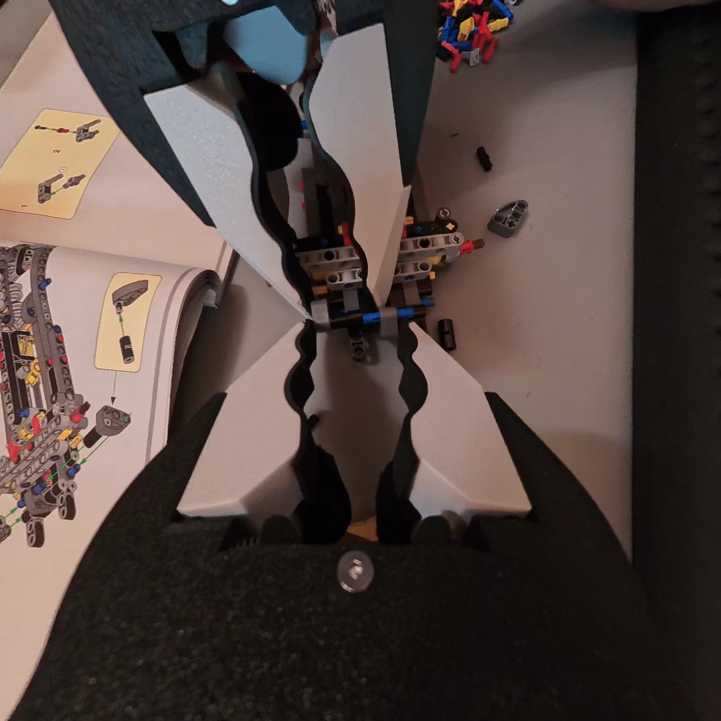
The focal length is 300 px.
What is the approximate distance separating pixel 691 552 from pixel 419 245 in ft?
0.574

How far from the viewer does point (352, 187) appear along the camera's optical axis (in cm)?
10.6

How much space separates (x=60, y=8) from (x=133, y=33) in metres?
0.016

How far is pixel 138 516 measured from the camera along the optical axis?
61 millimetres

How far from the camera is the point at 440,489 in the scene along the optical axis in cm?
6.7

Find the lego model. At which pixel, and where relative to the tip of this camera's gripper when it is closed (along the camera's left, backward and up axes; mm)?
(425, 249), offset (-32, 1, 41)

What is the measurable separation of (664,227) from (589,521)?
200 millimetres

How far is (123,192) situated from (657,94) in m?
0.351

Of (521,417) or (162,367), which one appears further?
(521,417)

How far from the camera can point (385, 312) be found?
0.460 feet

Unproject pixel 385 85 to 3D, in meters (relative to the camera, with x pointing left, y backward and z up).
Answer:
(-0.007, -0.086, 0.078)

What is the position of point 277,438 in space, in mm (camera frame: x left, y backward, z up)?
(21, -78, -20)

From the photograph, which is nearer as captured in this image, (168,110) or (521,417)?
(168,110)

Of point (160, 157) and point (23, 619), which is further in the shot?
point (23, 619)

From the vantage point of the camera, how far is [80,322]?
0.462ft

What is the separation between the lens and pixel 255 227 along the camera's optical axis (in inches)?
4.59

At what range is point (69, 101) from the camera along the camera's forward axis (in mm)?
205

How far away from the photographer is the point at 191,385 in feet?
0.516
